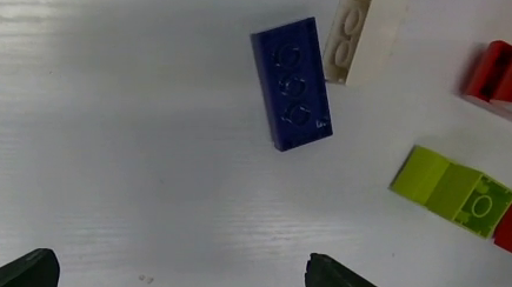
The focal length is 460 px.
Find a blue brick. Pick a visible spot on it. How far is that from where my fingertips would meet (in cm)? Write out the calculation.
Where the fingertips would meet: pixel (175, 261), depth ≈ 14.9 cm
Blue brick: pixel (286, 49), depth ≈ 23.6 cm
Forward = object depth − fingertip depth = 23.6 − 14.9 = 8.7 cm
Right of the fingertips ≈ 5.3 cm
Down from the fingertips ≈ -9.9 cm
Distance = √(forward² + right² + down²) = √(8.7² + 5.3² + (-9.9)²) = 14.2 cm
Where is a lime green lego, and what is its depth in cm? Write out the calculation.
Pixel: (454, 191)
Opposite edges: (406, 164), (502, 216)
Size in pixels = √((502 − 406)² + (216 − 164)²) = 109 px
Real size ≈ 6.1 cm
Distance from the camera = focal length × real size / size in pixels = 460 × 6.1 / 109 = 25.7 cm
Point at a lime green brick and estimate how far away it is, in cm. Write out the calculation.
Pixel: (425, 167)
Opposite edges: (407, 198), (435, 151)
Size in pixels = √((435 − 407)² + (198 − 151)²) = 55 px
Real size ≈ 3.2 cm
Distance from the camera = focal length × real size / size in pixels = 460 × 3.2 / 55 = 26.8 cm
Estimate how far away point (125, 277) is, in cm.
27.2
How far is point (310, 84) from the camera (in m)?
0.24
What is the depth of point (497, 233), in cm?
31.8
